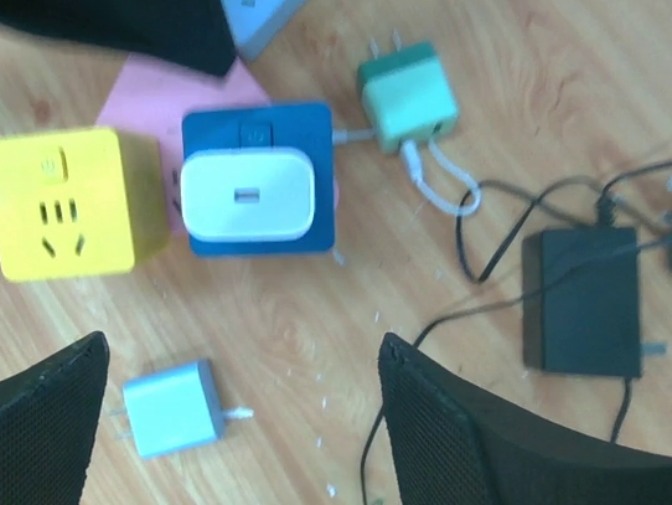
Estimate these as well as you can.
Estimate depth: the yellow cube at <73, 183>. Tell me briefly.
The camera sees the yellow cube at <73, 183> at a depth of 21.5 centimetres.
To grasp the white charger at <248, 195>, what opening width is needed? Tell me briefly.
The width of the white charger at <248, 195> is 2.9 centimetres.
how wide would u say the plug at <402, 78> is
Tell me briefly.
Side to side, the width of the plug at <402, 78> is about 4.4 centimetres.
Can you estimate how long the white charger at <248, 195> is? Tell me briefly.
At its longest, the white charger at <248, 195> measures roughly 4.3 centimetres.
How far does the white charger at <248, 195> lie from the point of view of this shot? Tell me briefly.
The z-distance from the camera to the white charger at <248, 195> is 17.0 centimetres.
